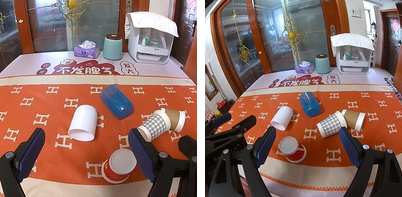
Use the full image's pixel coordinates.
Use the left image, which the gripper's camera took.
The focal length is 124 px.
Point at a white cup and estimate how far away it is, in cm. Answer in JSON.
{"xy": [83, 122], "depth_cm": 31.4}
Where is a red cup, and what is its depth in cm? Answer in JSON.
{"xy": [118, 169], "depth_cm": 20.0}
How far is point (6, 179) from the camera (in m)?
0.049
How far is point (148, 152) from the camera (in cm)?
7.8
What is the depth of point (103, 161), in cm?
28.4
